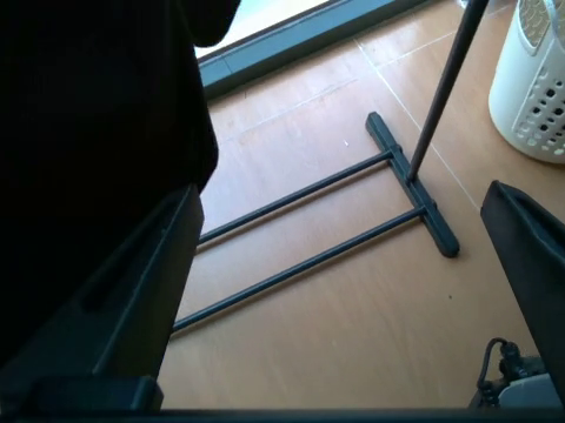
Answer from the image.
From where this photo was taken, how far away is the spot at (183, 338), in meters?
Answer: 0.842 m, roughly.
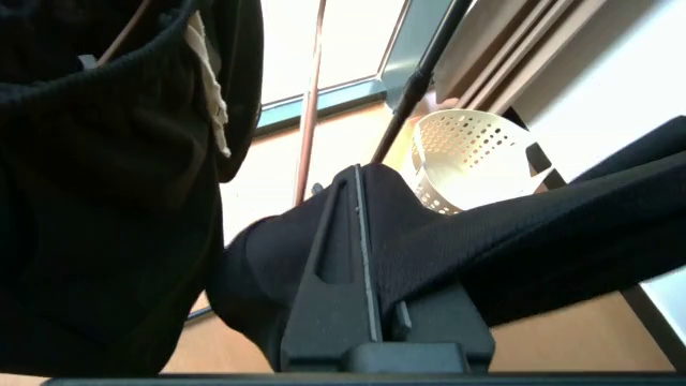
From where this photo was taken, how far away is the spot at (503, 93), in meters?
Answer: 1.201 m, roughly.
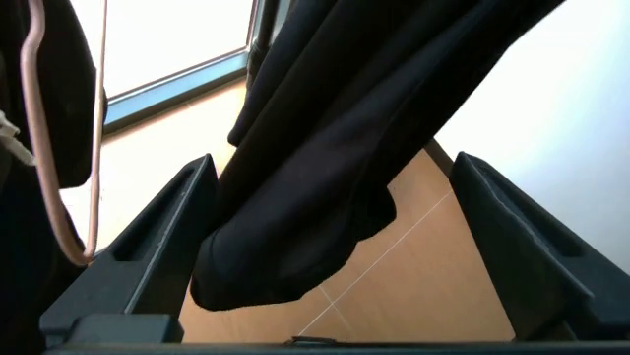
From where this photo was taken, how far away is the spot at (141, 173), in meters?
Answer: 1.055 m, roughly.
